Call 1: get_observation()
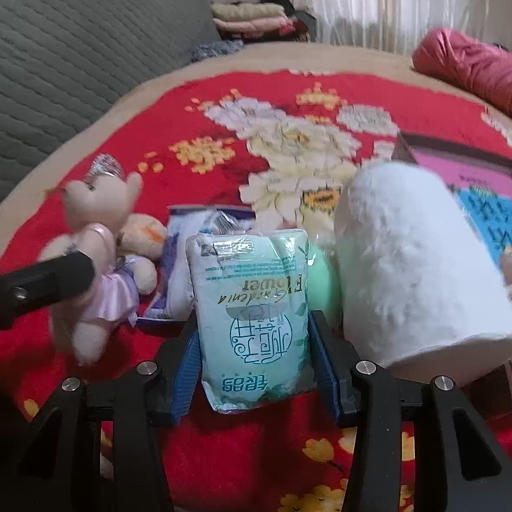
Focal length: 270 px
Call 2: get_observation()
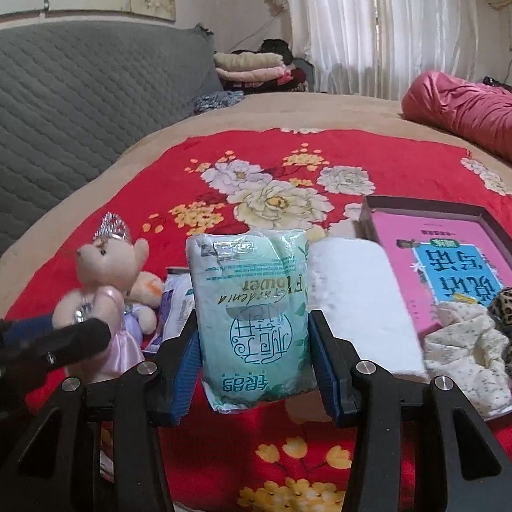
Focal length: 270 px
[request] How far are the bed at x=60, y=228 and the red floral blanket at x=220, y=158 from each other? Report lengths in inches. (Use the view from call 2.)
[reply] The distance separating the bed at x=60, y=228 and the red floral blanket at x=220, y=158 is roughly 15.1 inches.
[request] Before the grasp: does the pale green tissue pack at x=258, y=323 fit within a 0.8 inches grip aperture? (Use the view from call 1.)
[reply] No.
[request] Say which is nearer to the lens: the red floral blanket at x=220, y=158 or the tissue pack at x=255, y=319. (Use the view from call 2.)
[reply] In the depth comparison of the red floral blanket at x=220, y=158 and the tissue pack at x=255, y=319, the closer one is the tissue pack.
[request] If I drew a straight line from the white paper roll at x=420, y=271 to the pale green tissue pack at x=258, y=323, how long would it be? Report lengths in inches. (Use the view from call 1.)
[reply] The white paper roll at x=420, y=271 and the pale green tissue pack at x=258, y=323 sit about 2.7 inches from each other.
